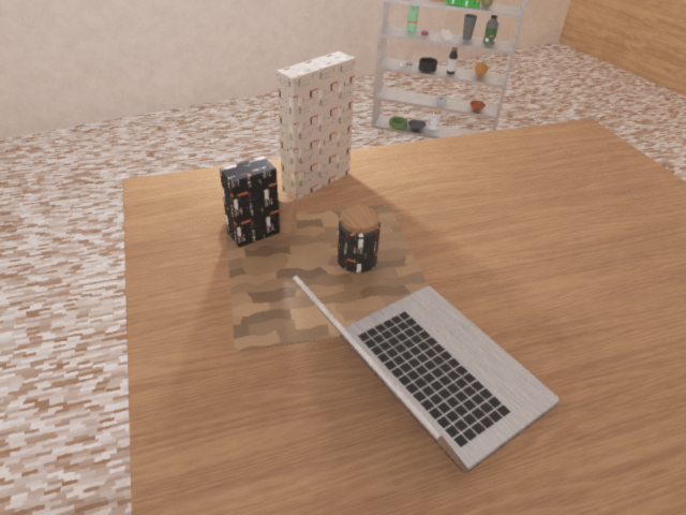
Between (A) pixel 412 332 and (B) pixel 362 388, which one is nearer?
(B) pixel 362 388

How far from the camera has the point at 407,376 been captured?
2.936ft

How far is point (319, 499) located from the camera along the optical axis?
2.440ft

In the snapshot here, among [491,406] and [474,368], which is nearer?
[491,406]

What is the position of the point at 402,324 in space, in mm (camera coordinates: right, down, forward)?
(110, 124, 982)

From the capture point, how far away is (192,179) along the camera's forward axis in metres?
1.354

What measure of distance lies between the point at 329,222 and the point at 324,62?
0.355 metres

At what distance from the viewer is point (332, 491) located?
0.752m

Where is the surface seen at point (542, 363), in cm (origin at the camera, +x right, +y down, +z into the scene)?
(35.5, 18.8, 94.3)

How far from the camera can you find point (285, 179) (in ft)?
4.245

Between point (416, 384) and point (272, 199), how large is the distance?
0.498m

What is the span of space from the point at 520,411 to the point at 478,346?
0.459 feet

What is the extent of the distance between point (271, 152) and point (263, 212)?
182.2 centimetres

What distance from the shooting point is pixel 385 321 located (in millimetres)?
988

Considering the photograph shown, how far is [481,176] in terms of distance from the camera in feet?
4.651

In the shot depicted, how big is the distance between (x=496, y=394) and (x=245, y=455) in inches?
16.23

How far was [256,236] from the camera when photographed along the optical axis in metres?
1.164

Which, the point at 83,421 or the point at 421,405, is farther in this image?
the point at 83,421

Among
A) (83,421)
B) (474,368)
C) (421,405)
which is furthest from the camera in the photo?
(83,421)

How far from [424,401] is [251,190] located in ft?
1.769

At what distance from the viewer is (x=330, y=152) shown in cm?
130.6

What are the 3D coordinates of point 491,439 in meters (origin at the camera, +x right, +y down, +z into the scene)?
(0.227, 0.278, 0.810)

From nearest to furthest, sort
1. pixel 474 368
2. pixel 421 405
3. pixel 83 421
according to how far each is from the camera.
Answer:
pixel 421 405 < pixel 474 368 < pixel 83 421
